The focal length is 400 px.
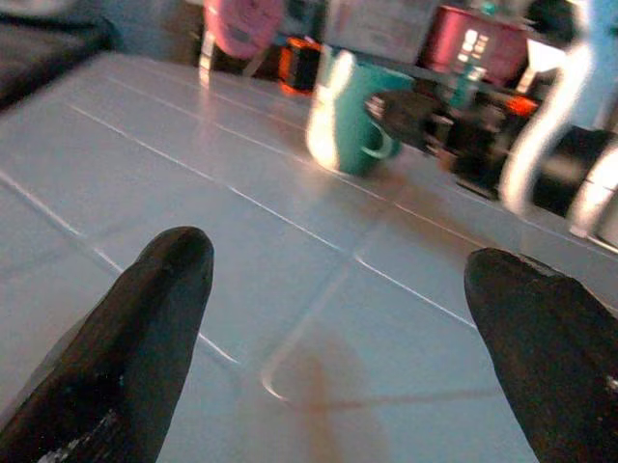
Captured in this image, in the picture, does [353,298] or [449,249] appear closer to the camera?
[353,298]

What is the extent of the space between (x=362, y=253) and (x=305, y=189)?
0.295ft

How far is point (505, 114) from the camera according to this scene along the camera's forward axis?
214 millimetres

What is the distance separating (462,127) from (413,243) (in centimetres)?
8.0

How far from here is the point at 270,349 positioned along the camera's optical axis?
0.154m

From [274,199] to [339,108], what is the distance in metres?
0.103

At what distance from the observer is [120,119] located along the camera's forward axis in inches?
13.96

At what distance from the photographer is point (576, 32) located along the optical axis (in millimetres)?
179

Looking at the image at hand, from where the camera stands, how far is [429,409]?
0.146 metres

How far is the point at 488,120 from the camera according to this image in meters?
0.220

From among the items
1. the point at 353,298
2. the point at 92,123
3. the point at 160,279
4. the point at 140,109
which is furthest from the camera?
the point at 140,109

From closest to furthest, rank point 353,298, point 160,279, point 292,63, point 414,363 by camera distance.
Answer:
point 160,279, point 414,363, point 353,298, point 292,63

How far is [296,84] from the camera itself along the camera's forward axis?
0.675 metres

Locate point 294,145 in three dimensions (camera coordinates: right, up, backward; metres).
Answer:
(-0.021, 0.087, -0.401)

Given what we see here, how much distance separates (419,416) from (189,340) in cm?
9.8

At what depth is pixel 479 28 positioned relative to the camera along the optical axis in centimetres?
77.4

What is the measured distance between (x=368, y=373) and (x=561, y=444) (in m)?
0.094

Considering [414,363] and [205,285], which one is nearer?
[205,285]

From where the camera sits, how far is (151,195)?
0.241 m

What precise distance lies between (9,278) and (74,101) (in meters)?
0.286

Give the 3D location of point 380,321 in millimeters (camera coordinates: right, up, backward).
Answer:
(32, -44, -185)

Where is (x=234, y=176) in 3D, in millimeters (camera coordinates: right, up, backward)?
(-61, 41, -296)

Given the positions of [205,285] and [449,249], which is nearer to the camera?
[205,285]
